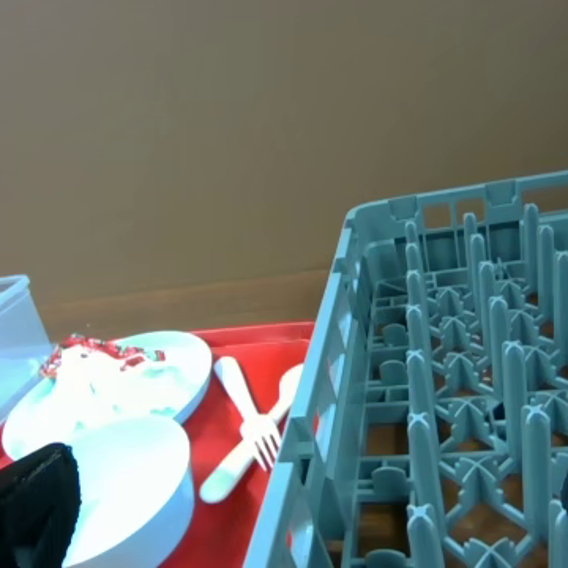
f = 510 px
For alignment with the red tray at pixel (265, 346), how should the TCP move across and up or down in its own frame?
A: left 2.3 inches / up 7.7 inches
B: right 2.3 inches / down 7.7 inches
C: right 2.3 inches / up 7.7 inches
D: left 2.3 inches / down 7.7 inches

D

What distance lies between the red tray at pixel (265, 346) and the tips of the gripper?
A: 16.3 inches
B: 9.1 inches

A

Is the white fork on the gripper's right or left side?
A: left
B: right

A

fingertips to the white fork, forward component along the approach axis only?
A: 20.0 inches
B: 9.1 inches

B

